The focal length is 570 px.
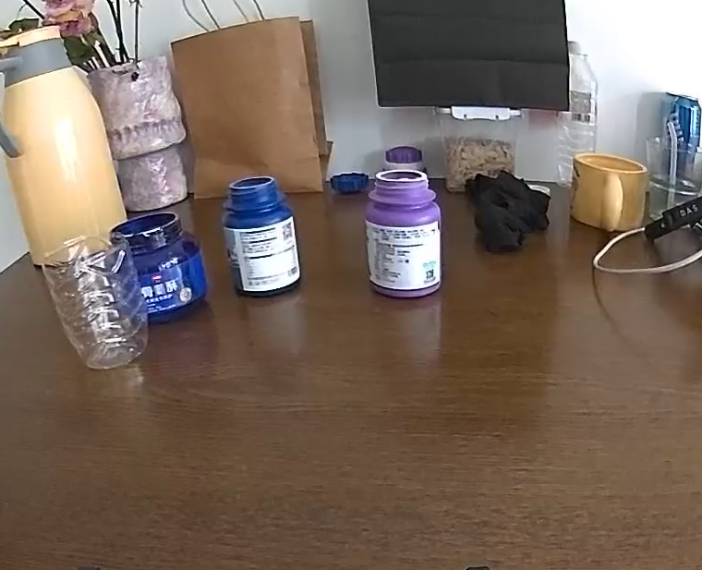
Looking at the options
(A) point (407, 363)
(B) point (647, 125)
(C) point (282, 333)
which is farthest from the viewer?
(B) point (647, 125)

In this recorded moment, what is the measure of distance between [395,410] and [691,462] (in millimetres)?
188

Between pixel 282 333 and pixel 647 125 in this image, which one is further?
pixel 647 125

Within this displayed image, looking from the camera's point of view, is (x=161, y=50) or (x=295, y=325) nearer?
(x=295, y=325)

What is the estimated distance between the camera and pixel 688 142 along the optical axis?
2.385 feet

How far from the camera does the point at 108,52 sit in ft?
2.394

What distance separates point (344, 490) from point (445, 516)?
0.183 ft

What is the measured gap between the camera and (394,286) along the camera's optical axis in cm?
47.6

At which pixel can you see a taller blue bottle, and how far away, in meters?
(262, 237), 0.478 meters

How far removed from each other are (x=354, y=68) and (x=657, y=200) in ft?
1.525

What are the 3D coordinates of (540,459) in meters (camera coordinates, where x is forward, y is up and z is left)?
(0.295, -0.092, -0.108)

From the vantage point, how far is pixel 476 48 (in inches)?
26.96

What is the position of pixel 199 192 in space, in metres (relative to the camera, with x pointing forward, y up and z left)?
(0.869, 0.152, 0.233)

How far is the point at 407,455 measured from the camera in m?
0.304

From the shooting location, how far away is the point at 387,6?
2.237ft

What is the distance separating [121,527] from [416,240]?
0.308 m

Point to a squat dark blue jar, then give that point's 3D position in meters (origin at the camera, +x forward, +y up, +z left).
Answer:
(160,267), at (0.457, 0.019, 0.157)

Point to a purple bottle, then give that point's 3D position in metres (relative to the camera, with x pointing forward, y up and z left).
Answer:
[405, 232], at (0.455, 0.043, -0.043)

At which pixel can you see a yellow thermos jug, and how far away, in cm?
[53,147], 61.0 cm

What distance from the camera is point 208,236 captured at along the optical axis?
2.246ft

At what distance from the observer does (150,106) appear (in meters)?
0.779

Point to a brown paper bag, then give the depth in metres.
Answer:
(248,104), 0.801 metres

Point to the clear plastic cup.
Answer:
[97,302]
